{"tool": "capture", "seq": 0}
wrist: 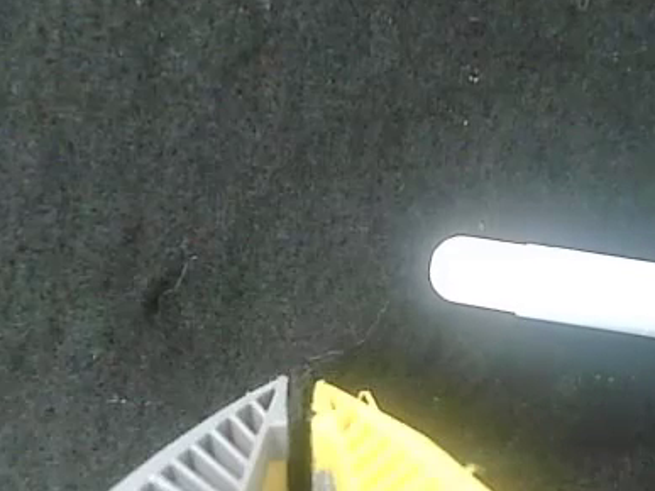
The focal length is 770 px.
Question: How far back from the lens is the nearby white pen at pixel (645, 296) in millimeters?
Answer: I'd estimate 133 mm.

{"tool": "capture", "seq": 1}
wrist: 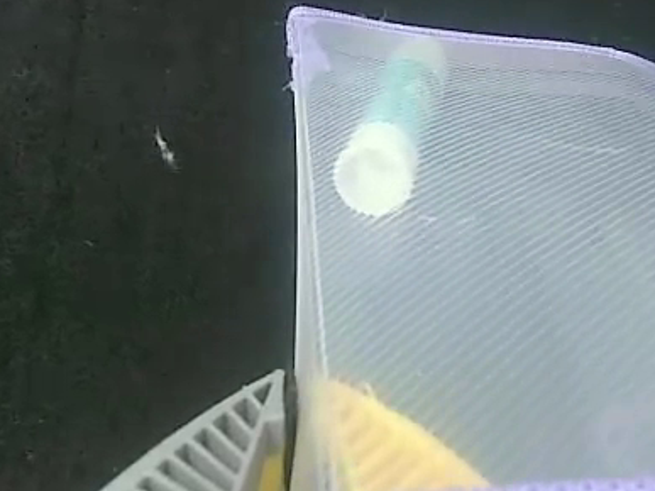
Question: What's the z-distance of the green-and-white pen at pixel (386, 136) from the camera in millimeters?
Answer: 242 mm.

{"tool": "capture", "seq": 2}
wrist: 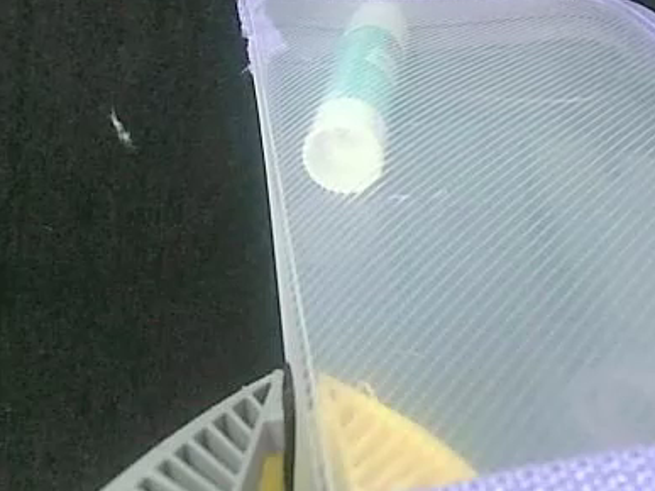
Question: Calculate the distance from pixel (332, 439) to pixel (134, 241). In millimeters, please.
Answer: Straight line: 152 mm.

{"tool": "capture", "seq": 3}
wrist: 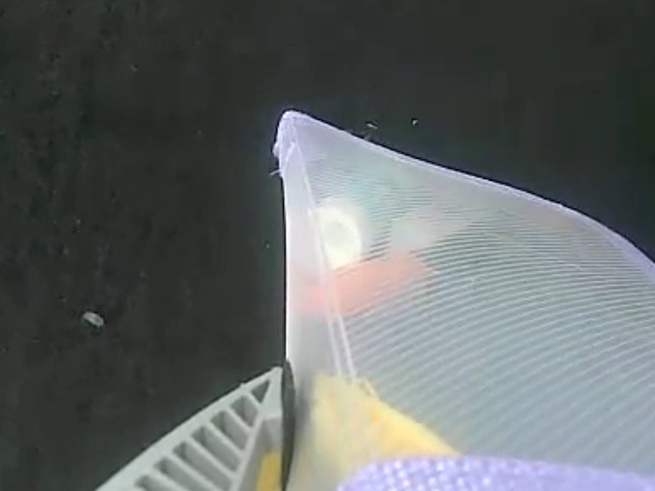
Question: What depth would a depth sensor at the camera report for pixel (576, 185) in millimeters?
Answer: Depth: 290 mm.

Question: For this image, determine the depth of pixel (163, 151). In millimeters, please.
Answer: I'd say 285 mm.

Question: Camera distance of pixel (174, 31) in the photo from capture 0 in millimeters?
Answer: About 153 mm.

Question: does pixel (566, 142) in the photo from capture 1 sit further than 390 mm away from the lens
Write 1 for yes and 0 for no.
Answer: 0

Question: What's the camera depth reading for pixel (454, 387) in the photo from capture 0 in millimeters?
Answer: Its depth is about 143 mm.

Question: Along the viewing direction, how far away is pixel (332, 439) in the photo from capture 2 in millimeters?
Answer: It's about 116 mm away.

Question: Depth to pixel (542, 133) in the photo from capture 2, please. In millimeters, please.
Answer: Pixel (542, 133) in the photo from capture 2 sits about 250 mm away.

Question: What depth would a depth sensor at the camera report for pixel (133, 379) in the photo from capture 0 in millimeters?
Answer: It's 151 mm away.

